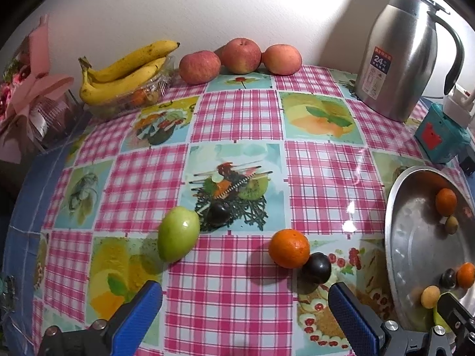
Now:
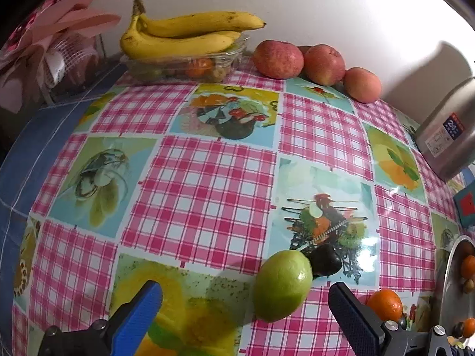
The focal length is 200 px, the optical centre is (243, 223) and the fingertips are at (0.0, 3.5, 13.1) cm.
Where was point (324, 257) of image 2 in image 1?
[211, 208]
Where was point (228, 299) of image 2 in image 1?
[153, 253]
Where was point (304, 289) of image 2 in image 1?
[187, 232]
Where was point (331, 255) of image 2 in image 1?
[215, 206]
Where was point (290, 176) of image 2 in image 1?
[197, 158]
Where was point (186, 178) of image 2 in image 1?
[130, 180]
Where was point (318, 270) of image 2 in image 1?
[211, 220]
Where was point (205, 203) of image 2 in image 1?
[140, 193]
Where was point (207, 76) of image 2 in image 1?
[146, 101]
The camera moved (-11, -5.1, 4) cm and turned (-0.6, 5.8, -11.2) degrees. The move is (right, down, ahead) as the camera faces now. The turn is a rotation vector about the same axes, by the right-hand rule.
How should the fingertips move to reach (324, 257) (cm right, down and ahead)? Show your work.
In image 1: (211, 208)
Lens distortion: small
Corrected for the turn = (211, 208) rotated by (0.6, -5.8, 11.2) degrees = (194, 198)
Disparity in x = 194 − 324 = -130 px
Pixels from centre = 194 − 243 = -49 px
Depth = (focal length × move right − pixels from centre × move ahead) ÷ disparity = (200 × (-11) − (-49) × 4) ÷ (-130) = (-2200 − (-196)) ÷ (-130) = -2004 ÷ (-130) = 15.4 cm
Right of the camera ≈ 6.7 cm
Down from the camera ≈ 2.8 cm
From the fingertips = (right, down, depth) − fingertips = (6.7, 2.8, 15.4) − (0.0, 3.5, 13.1) = (6.7, -0.7, 2.3) cm
Between the fingers? no
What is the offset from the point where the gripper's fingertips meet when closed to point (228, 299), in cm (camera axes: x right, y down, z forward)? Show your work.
In image 1: (153, 253)
Lens distortion: too large to triangulate
Depth by eye ≈ 14.7 cm
Right of the camera ≈ -1.1 cm
Down from the camera ≈ 5.9 cm
From the fingertips = (right, down, depth) − fingertips = (-1.1, 5.9, 14.7) − (0.0, 3.5, 13.1) = (-1.1, 2.4, 1.6) cm
Between the fingers? no
